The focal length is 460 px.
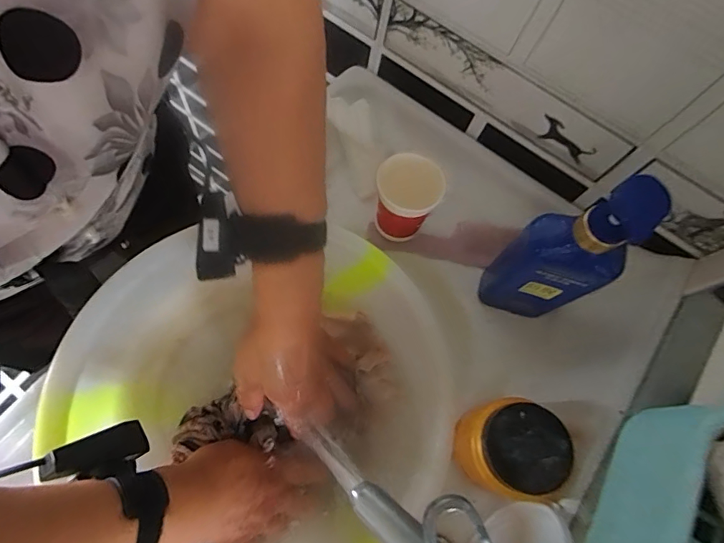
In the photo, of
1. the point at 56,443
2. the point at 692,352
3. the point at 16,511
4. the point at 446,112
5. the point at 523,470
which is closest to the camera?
the point at 16,511

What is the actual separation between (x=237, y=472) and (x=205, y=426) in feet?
0.240

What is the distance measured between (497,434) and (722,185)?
300mm

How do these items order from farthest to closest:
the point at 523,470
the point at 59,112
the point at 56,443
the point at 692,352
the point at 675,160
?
the point at 692,352, the point at 675,160, the point at 523,470, the point at 56,443, the point at 59,112

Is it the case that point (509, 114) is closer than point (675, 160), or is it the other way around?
point (675, 160)

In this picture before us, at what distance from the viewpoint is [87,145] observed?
24.2 centimetres

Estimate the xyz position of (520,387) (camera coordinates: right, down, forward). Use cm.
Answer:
(16.5, 12.1, 48.7)

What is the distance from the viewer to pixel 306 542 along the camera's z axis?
1.415ft

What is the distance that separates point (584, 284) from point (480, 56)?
0.816 ft

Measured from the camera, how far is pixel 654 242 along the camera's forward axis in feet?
1.732

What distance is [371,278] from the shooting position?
0.474 meters

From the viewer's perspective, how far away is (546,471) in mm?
386

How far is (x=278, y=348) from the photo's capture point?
379 millimetres

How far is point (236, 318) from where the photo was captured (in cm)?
50.4

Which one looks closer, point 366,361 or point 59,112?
point 59,112

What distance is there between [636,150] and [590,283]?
0.467ft

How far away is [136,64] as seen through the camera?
234 mm

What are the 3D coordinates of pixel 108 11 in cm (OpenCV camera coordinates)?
(-11.6, -11.9, 20.2)

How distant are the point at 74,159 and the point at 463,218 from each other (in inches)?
16.80

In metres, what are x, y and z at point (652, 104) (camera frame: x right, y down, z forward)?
(0.254, -0.146, 0.415)

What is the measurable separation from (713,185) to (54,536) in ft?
1.878

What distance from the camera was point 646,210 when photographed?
326mm

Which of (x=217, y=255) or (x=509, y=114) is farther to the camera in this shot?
(x=509, y=114)
